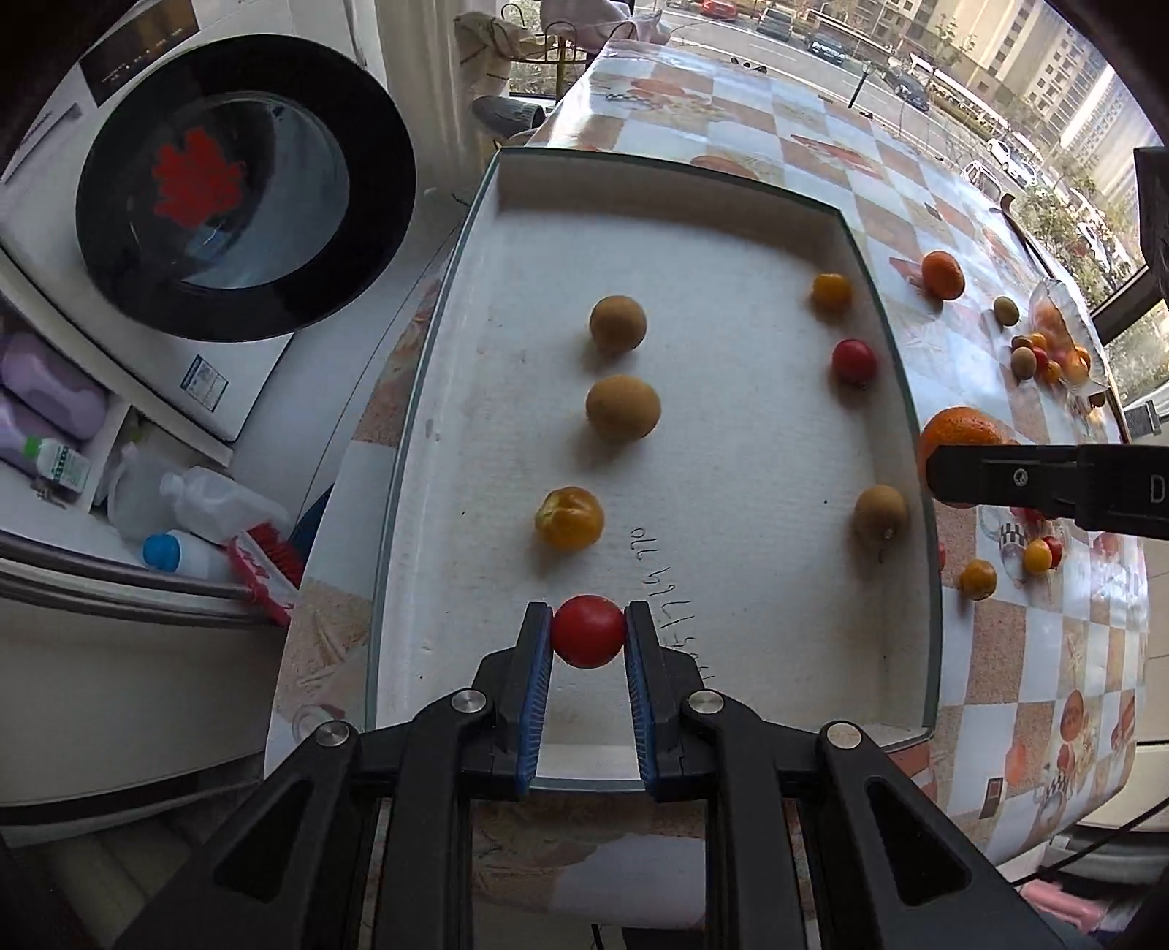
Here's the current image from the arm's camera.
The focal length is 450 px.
What's the range from the camera to the red tomato located at column 586, row 625?
(A) 4.3 inches
(B) 7.7 inches
A
Does the yellow cherry tomato located at column 570, row 519 surpass 2 inches in width?
(A) Yes
(B) No
B
Of the two, the white tray and the yellow cherry tomato located at column 570, row 519, which one is farther back?
(A) the yellow cherry tomato
(B) the white tray
B
